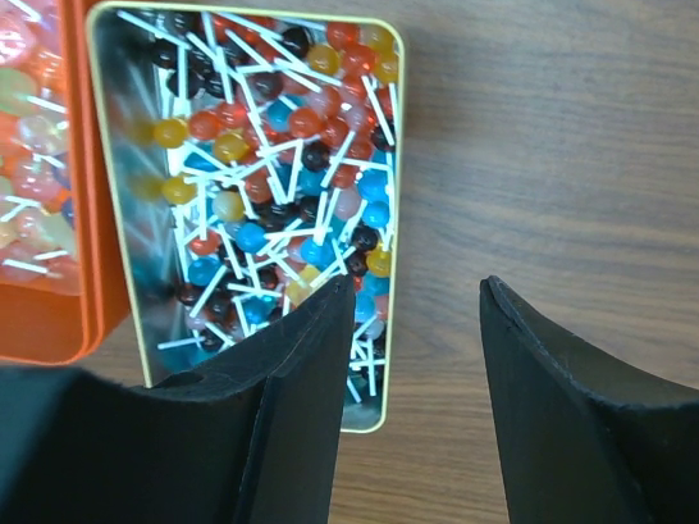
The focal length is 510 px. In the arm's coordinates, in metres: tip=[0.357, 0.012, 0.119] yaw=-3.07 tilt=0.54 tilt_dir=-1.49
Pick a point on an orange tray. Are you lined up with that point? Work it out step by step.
Orange tray: pixel (60, 309)
Going straight down, the gripper lands at: (418, 188)
Error right in the picture ≈ -0.186 m
Error up in the picture ≈ -0.061 m
Picture right, in the arm's axes = (cos(yaw), sin(yaw)) = (cos(-3.07), sin(-3.07)) = (-0.997, -0.072)
Picture up, in the arm's axes = (-sin(yaw), cos(yaw)) = (0.072, -0.997)
Move = error right × picture right + error up × picture up = -0.186 × (-0.997, -0.072) + (-0.061) × (0.072, -0.997) = (0.181, 0.074) m
Target = tip + move = (0.357, 0.012) + (0.181, 0.074) = (0.538, 0.086) m
Distance to move = √(0.181² + 0.074²) = 0.196 m
Lined up (within 0.02 m)? 0.196 ≥ 0.02, so no
